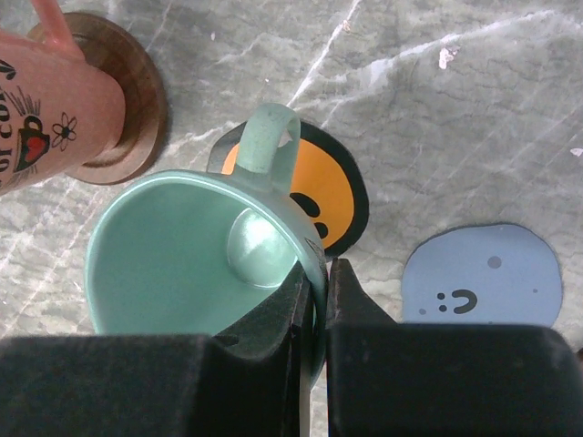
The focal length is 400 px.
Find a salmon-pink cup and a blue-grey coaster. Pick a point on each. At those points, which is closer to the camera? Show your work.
Salmon-pink cup: at (35, 104), depth ≈ 14.6 cm
Blue-grey coaster: at (480, 278), depth ≈ 21.0 cm
Comparison: 14.6 < 21.0
Answer: salmon-pink cup
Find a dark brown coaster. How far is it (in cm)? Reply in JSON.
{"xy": [116, 54], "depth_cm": 20.2}
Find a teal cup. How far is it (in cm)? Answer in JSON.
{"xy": [204, 236], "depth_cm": 16.5}
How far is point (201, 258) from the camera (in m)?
0.17
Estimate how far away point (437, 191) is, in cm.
20.3
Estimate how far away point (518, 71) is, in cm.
18.1
